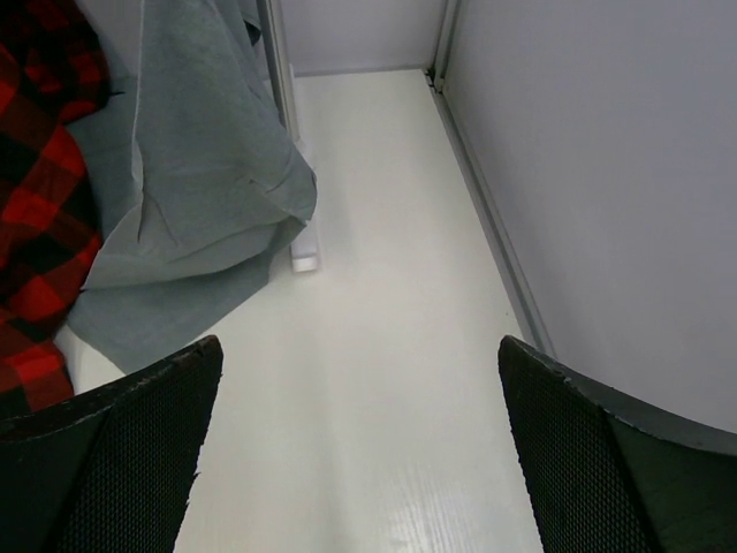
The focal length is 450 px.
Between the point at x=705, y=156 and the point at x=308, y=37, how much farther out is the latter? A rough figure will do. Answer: 0.37 m
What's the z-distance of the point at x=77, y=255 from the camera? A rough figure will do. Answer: 0.47 m
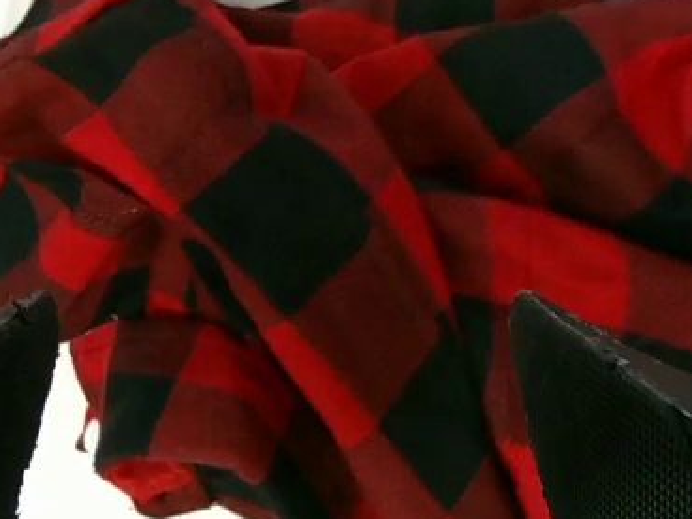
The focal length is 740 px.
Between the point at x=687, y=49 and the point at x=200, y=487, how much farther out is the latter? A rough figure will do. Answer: 0.06 m
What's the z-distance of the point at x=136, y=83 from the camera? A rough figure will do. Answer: 0.19 m
